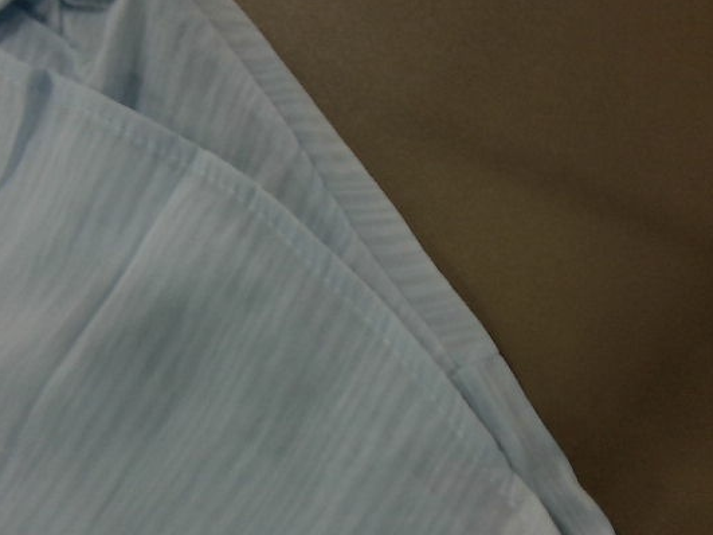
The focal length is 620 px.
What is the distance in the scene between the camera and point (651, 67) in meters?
0.16

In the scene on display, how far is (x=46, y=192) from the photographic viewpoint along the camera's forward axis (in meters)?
0.19

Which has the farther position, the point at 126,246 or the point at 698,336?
the point at 126,246

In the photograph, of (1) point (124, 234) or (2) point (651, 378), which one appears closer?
(2) point (651, 378)

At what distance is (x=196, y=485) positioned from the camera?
0.573 feet

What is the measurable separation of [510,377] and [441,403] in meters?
0.02

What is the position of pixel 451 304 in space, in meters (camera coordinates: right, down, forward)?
(0.025, 0.010, 0.164)

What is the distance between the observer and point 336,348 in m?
0.17

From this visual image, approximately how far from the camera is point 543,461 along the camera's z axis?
156 millimetres

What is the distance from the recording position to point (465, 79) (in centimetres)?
16.7

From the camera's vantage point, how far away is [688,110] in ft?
0.51

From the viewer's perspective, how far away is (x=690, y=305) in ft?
0.50

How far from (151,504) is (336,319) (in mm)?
77

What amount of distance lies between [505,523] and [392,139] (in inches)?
4.12

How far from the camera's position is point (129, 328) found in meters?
0.18

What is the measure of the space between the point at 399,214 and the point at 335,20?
58 mm

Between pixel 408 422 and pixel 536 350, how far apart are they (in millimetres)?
38

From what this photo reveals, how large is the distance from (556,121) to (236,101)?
0.290ft

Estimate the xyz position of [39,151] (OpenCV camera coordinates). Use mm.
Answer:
(-99, -36, 192)

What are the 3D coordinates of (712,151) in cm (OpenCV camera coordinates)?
(8.7, -2.8, 15.4)

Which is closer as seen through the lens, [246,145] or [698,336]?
[698,336]
